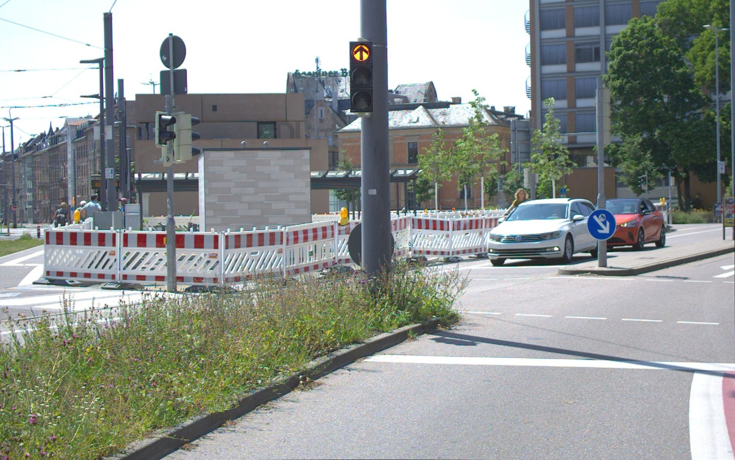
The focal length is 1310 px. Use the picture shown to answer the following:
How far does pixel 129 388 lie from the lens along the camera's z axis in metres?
8.86

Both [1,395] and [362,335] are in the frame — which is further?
[362,335]

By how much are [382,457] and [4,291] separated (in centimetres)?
1768

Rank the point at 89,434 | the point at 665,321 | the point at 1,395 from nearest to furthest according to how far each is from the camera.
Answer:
the point at 89,434
the point at 1,395
the point at 665,321

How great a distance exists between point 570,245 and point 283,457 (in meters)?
21.6

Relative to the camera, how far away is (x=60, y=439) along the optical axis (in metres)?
6.27

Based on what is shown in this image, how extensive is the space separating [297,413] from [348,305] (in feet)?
10.3

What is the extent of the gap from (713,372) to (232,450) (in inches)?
212

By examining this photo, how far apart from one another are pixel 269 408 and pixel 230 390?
1.14 ft

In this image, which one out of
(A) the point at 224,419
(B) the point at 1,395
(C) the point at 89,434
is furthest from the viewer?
(A) the point at 224,419

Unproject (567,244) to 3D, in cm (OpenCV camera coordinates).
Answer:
(444, 42, 2883)

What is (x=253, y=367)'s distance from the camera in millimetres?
9895

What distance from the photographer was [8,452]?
6547 millimetres

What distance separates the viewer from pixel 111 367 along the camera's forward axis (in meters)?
9.40

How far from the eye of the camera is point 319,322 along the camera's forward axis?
466 inches

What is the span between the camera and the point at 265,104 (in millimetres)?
71217

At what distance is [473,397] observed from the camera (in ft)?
33.3

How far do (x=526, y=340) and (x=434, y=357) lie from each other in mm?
1899

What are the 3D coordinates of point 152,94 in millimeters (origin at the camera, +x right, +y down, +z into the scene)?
(-11372, -6981, 70290)

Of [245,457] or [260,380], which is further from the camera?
[260,380]

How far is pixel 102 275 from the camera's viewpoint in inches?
975

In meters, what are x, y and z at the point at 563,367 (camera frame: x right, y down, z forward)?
(1.79, 1.27, 11.84)
